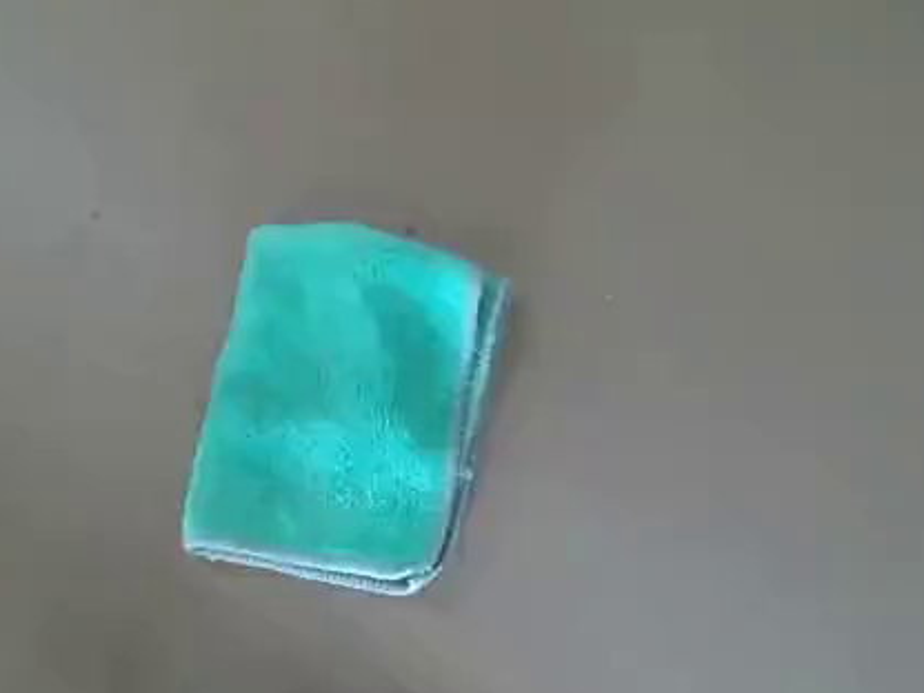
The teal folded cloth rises 2.3 cm from the work surface.
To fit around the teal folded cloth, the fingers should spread 11.5 cm.
